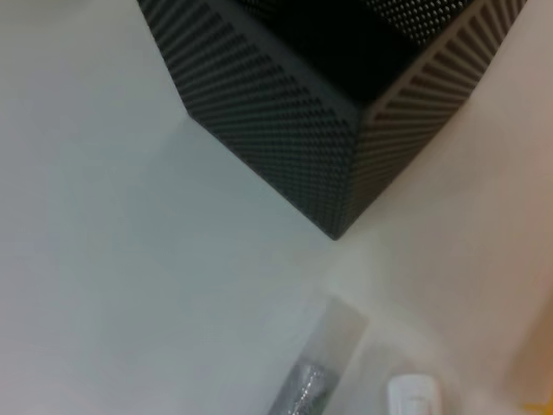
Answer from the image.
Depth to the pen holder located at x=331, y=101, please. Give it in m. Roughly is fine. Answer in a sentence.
It's roughly 0.11 m from the lens.
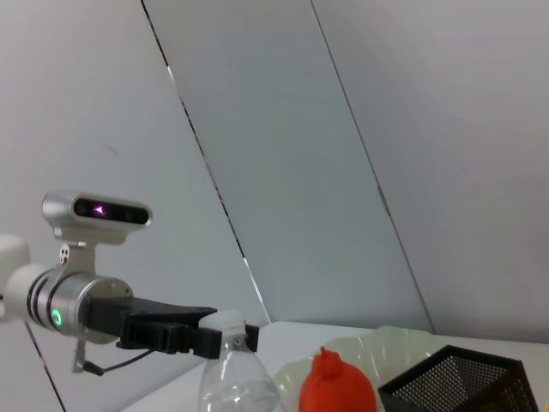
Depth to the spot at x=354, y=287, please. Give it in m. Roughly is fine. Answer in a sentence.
It's roughly 0.83 m from the lens.
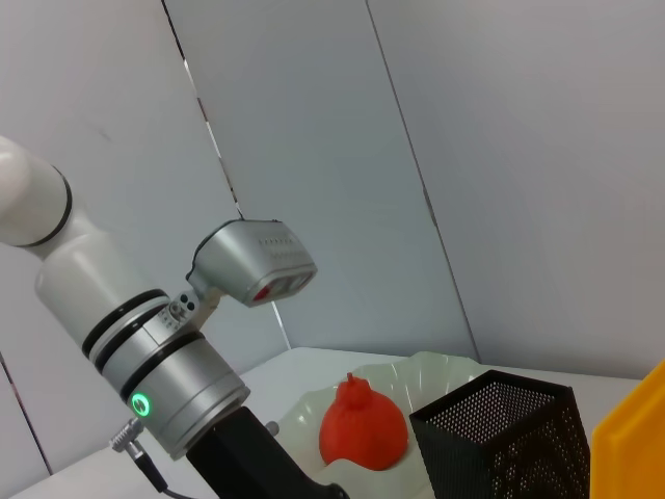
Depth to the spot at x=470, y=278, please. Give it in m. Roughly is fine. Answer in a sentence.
It's roughly 0.73 m from the lens.
